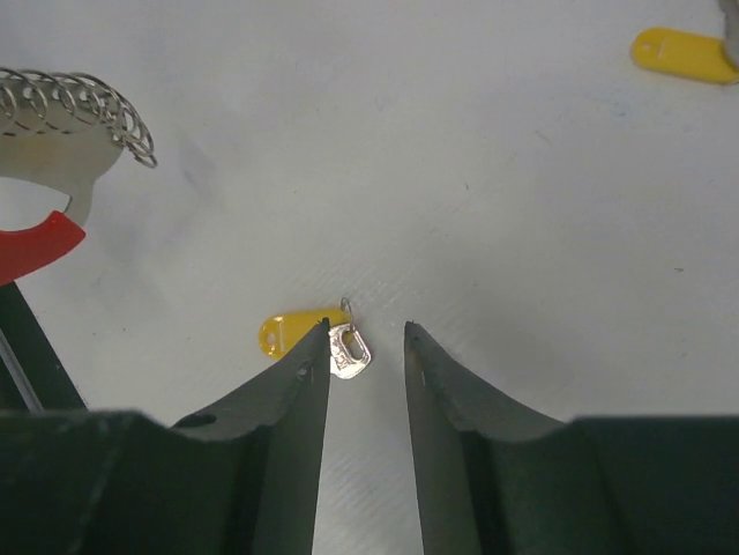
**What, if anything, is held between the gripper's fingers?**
The gripper isn't holding anything; its fingers are open with a gap between them.

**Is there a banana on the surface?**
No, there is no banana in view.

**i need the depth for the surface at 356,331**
207 millimetres

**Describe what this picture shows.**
A dark two-fingered gripper is above a pale surface with two yellow tags attached to metal pieces, and an object with a wire coil and a red part is at the left edge.

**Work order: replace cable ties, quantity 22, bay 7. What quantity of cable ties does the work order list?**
The work order lists 22 cable ties.

